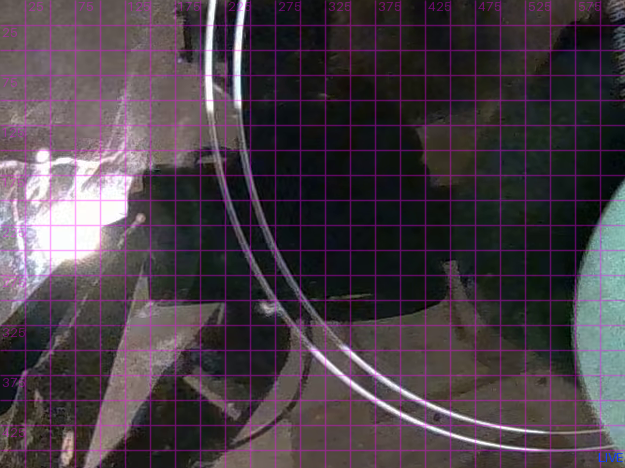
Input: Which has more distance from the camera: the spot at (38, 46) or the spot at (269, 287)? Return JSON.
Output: {"answer": "spot at (269, 287)"}
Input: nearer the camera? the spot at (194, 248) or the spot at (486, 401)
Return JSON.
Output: {"answer": "spot at (194, 248)"}
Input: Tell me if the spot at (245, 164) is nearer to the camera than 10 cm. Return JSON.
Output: {"answer": false}
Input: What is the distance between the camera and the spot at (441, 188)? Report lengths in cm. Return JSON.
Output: {"answer_cm": 13.7}
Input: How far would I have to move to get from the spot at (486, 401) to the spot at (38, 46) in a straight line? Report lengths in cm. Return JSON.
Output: {"answer_cm": 13.2}
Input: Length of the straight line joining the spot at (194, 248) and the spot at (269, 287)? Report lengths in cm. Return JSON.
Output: {"answer_cm": 1.9}
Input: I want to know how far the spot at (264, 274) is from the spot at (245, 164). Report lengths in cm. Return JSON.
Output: {"answer_cm": 2.5}
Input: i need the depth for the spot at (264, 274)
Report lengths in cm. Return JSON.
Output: {"answer_cm": 13.8}
